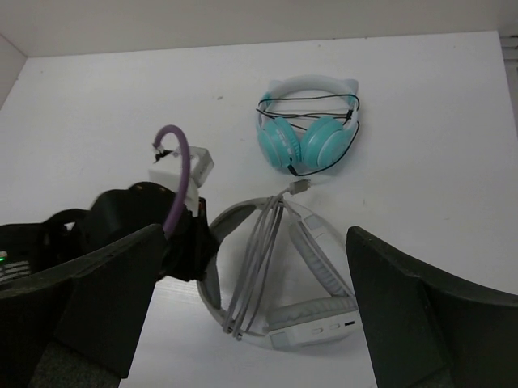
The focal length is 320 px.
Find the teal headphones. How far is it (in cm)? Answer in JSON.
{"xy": [328, 137], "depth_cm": 48.2}
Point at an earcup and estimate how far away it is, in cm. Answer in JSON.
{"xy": [319, 309], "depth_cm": 37.4}
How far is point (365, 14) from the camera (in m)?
0.589
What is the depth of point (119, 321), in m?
0.105
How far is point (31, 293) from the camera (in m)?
0.069
